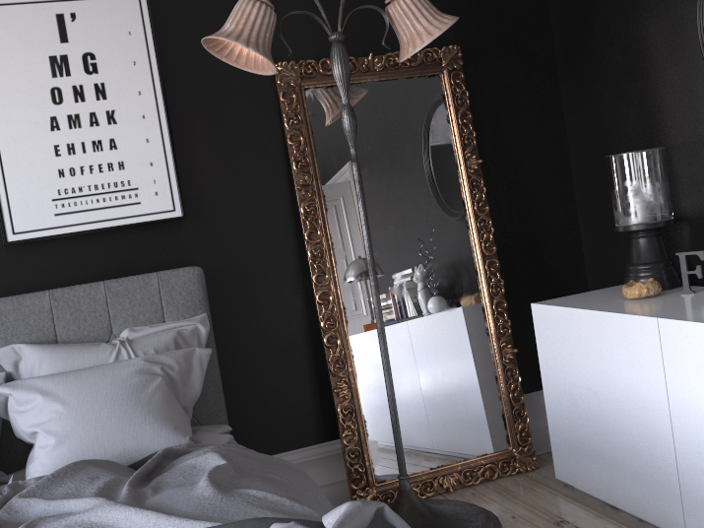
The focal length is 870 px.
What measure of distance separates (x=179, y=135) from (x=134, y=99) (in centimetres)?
26

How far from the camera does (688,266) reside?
3955 millimetres

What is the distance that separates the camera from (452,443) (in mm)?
4320

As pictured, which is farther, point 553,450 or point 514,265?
point 514,265

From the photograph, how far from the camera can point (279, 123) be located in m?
4.22

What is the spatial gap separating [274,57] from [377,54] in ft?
1.74

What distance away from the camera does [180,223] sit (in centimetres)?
409

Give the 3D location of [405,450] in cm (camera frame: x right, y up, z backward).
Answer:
(26, -91, -424)

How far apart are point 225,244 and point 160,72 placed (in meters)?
0.85

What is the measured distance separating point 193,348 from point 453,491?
1.53m

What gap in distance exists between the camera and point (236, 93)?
416 cm

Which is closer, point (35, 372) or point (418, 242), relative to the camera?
point (35, 372)

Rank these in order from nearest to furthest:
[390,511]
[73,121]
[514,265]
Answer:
[390,511] → [73,121] → [514,265]

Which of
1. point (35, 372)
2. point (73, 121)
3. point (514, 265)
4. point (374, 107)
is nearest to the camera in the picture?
point (35, 372)

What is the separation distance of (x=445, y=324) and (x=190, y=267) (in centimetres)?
129

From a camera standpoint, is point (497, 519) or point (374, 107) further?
point (374, 107)

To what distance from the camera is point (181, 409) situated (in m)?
3.47

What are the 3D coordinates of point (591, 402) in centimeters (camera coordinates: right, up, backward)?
(102, -59, -370)

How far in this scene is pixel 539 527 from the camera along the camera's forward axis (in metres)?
3.68

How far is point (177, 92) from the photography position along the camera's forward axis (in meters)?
4.08

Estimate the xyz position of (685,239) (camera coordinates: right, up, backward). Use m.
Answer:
(1.52, 0.11, -3.94)

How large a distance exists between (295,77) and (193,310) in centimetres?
121

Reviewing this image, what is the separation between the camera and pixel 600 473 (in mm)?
3733
